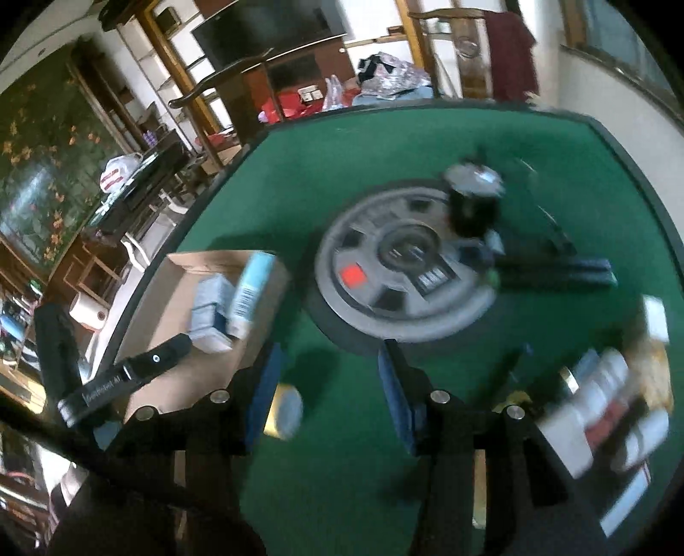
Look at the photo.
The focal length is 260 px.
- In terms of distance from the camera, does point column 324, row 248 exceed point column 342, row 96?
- No.
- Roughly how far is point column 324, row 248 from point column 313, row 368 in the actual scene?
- 13.5 centimetres.
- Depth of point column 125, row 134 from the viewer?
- 198.6 centimetres.
